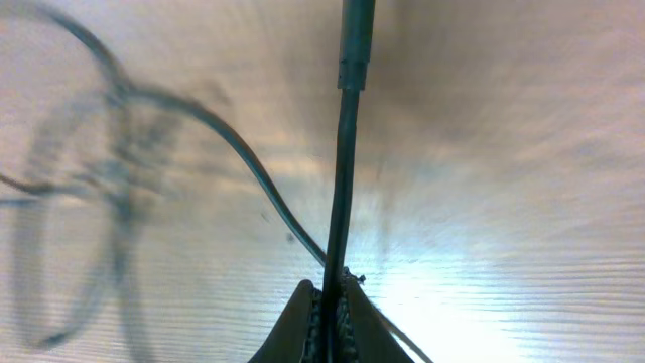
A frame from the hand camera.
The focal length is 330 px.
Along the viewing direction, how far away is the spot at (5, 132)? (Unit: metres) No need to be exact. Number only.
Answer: 0.23
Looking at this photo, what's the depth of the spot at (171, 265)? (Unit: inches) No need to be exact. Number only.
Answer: 8
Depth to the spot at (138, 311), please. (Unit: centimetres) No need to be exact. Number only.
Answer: 22
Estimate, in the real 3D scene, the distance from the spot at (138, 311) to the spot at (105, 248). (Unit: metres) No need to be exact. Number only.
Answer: 0.05
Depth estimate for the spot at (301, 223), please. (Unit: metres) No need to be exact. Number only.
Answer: 0.19
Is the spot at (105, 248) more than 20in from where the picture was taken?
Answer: No
